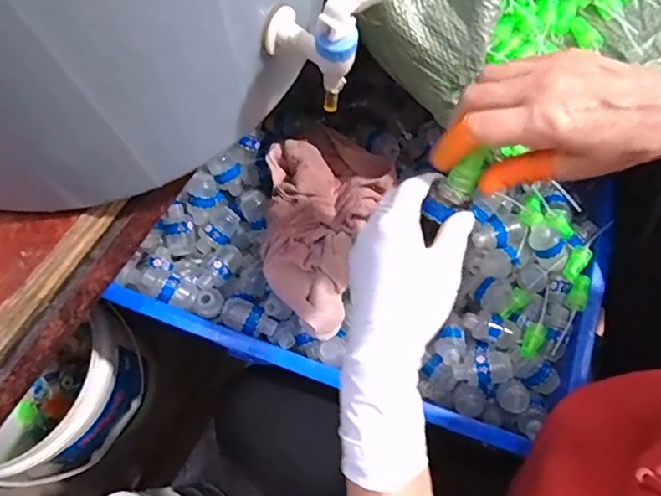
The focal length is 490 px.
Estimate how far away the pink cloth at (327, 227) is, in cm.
51.4
